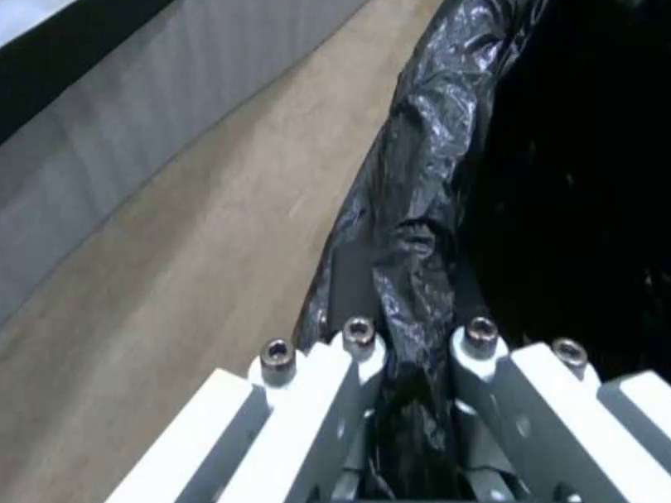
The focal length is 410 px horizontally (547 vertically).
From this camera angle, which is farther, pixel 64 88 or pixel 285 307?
pixel 285 307

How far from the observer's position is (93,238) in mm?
521

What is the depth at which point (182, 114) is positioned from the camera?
22.02 inches

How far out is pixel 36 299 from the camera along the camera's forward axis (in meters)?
0.479

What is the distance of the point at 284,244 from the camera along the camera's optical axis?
548 mm

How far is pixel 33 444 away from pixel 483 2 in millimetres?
485

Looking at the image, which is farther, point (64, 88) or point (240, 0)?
point (240, 0)

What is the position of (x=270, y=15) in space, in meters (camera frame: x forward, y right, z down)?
(0.603, -0.096, -0.266)

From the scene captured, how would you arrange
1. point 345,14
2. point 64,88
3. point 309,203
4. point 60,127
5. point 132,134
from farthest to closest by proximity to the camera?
point 345,14 > point 309,203 > point 132,134 > point 60,127 > point 64,88

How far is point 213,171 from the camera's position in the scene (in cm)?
59.0

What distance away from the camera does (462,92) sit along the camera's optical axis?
0.427 feet

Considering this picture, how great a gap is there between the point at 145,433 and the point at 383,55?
61.1 centimetres

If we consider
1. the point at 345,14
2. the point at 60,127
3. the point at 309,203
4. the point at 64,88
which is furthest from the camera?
the point at 345,14

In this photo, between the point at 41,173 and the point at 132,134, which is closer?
the point at 41,173

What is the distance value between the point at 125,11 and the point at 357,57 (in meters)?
0.442

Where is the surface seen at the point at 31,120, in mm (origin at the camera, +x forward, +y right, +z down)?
(387, -283, -92)

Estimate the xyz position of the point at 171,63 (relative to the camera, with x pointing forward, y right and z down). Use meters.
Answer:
(0.503, -0.202, -0.175)

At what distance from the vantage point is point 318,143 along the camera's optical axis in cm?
63.7

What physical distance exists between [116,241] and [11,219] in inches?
4.82

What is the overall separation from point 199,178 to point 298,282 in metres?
0.190

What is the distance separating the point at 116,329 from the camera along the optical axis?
473 mm

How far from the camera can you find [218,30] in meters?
0.539

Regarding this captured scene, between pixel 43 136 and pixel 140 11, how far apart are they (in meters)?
0.131
